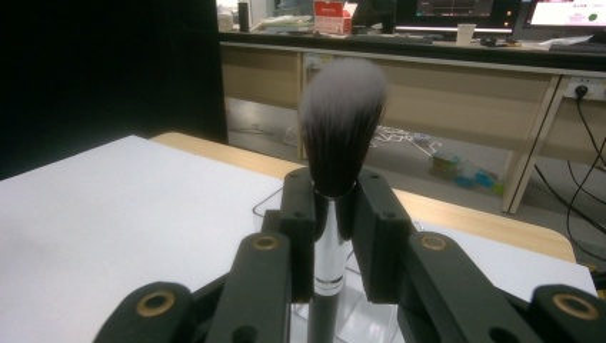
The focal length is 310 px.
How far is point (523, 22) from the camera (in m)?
1.449
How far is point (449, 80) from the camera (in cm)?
138.5
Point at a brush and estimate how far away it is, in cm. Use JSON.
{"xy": [342, 106], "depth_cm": 5.8}
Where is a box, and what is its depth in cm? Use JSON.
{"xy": [335, 23], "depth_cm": 179.4}
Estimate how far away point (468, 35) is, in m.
1.338
